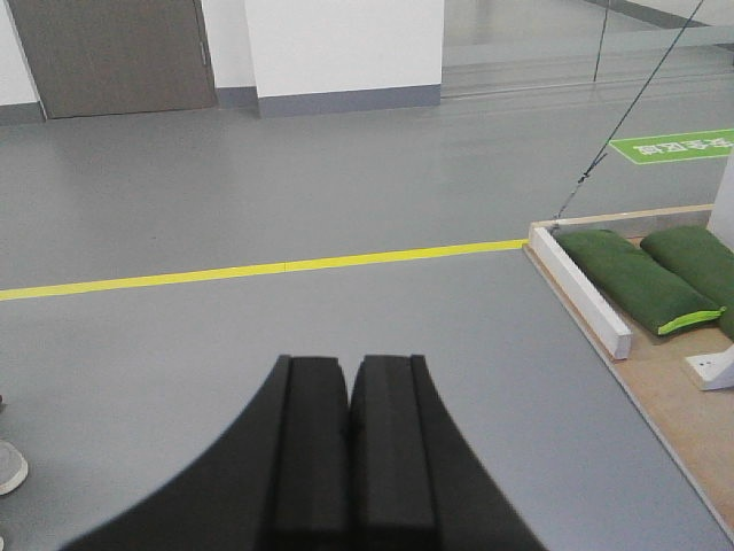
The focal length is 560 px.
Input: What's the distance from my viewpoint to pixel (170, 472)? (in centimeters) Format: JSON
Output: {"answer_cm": 114.8}
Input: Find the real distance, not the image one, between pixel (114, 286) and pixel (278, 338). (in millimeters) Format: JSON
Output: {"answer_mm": 593}
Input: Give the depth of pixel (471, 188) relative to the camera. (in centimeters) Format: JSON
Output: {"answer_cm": 215.3}
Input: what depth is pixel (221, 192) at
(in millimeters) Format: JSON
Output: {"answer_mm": 2245}
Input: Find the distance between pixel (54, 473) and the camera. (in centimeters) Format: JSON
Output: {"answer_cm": 116.6}
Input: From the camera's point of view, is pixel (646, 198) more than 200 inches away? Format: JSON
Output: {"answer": false}
